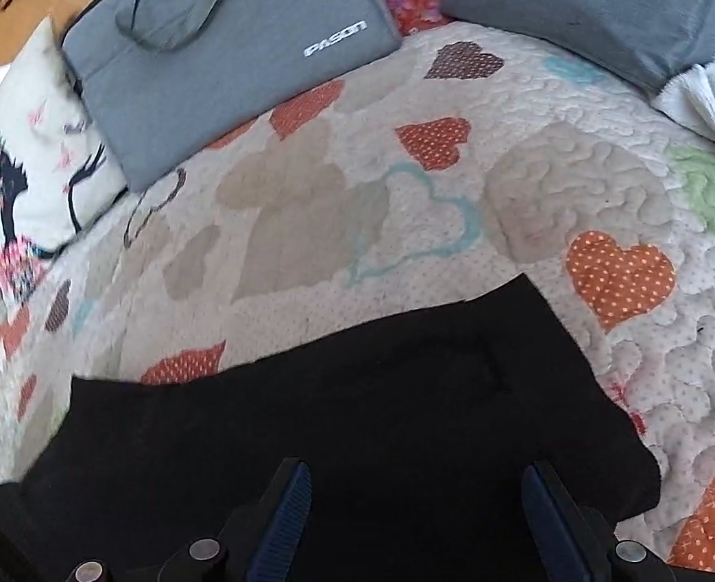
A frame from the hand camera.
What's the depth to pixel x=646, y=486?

It's 0.11 m away.

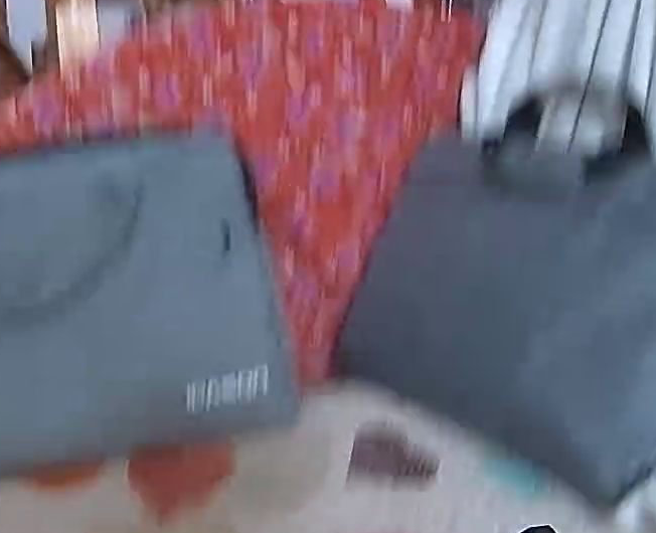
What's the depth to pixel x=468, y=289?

It's 0.51 m away.

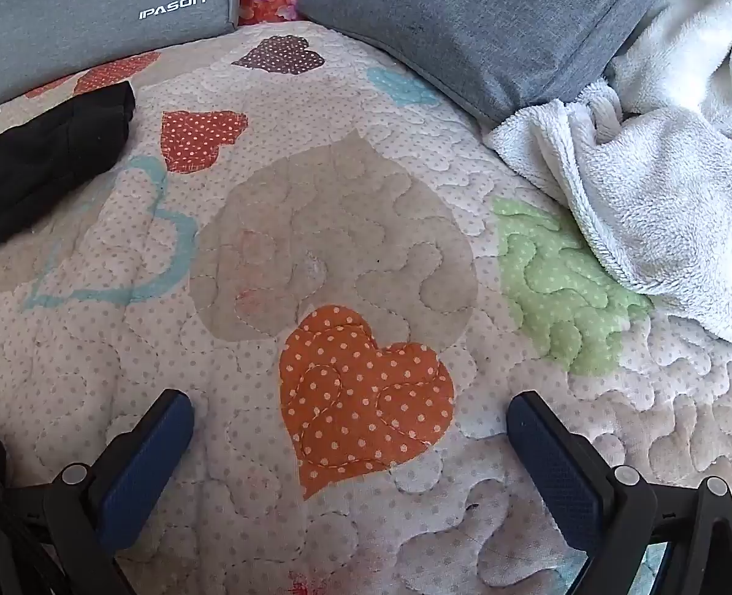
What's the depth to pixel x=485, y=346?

It's 0.12 m away.

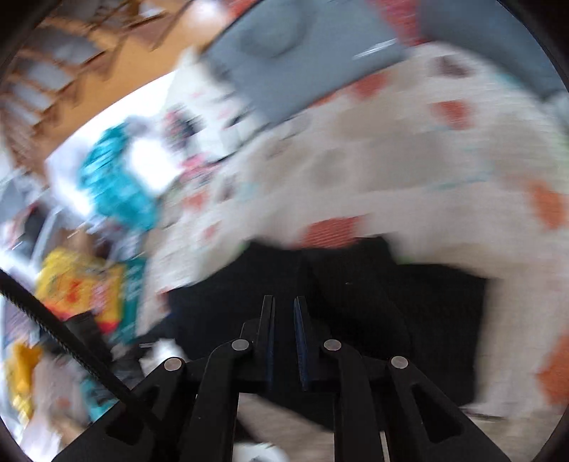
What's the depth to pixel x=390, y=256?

It's 0.19 m away.

